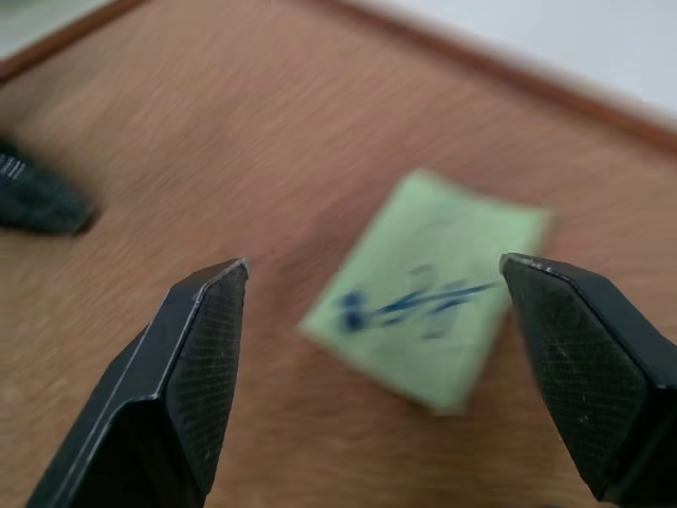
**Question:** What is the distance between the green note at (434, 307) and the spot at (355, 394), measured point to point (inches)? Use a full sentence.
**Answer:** As the crow flies, the green note at (434, 307) to the spot at (355, 394) is 1.4 inches.

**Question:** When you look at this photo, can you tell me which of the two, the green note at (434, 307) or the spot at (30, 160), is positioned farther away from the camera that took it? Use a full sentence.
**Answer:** Of the green note at (434, 307) and the spot at (30, 160), the more distant from the viewpoint is the spot at (30, 160).

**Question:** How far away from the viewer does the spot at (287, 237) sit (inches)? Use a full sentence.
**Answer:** The range from the camera to the spot at (287, 237) is 5.9 inches.

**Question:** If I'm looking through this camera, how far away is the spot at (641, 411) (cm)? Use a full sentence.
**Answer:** Looking through the camera, the spot at (641, 411) is about 5.9 centimetres away.

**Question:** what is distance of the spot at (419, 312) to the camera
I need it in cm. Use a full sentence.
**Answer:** The distance from the camera to the spot at (419, 312) is 13.0 centimetres.

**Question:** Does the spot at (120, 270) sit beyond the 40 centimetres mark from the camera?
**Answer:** no

